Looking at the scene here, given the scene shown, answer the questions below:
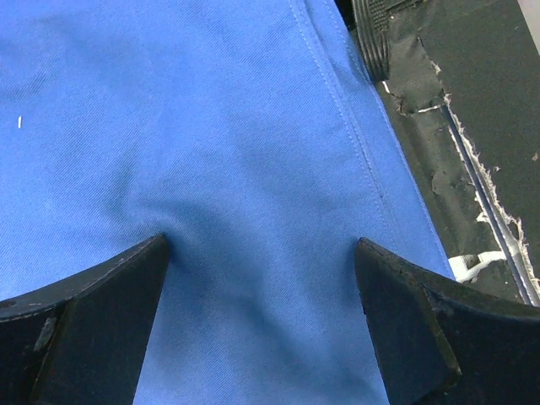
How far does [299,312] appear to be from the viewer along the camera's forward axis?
0.152 meters

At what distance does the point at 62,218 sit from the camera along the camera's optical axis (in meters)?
0.140

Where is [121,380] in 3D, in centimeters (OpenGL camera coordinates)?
(-4.4, -5.5, -10.2)

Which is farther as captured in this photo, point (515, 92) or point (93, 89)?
point (515, 92)

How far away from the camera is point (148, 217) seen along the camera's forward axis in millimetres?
144

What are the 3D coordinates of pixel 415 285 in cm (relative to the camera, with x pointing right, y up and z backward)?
(4.2, -2.2, -9.1)

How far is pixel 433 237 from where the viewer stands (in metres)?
0.159

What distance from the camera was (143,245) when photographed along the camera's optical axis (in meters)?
0.130

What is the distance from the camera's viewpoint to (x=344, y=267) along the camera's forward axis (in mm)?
152

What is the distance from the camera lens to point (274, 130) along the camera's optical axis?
0.148 meters

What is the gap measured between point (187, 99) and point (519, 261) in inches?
7.11

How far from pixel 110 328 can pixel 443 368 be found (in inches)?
3.47

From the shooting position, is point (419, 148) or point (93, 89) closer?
point (93, 89)

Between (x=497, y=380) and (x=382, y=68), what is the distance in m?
0.128

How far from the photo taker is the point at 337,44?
14.7 cm

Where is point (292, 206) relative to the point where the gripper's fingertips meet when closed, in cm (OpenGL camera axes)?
(1.5, 1.8, -0.1)

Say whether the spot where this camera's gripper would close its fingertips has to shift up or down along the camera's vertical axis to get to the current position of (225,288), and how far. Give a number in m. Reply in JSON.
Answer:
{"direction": "down", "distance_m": 0.018}

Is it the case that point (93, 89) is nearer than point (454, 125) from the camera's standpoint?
Yes

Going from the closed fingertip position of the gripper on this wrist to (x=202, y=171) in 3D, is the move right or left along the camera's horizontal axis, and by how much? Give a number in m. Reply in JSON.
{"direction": "left", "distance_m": 0.025}

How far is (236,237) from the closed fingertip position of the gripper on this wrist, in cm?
1.1

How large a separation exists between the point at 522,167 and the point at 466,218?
0.128 ft

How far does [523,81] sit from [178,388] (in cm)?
22.1

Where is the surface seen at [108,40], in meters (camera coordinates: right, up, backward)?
(-0.066, 0.070, -0.138)

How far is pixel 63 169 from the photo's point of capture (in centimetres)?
14.0

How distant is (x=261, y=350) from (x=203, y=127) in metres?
0.103
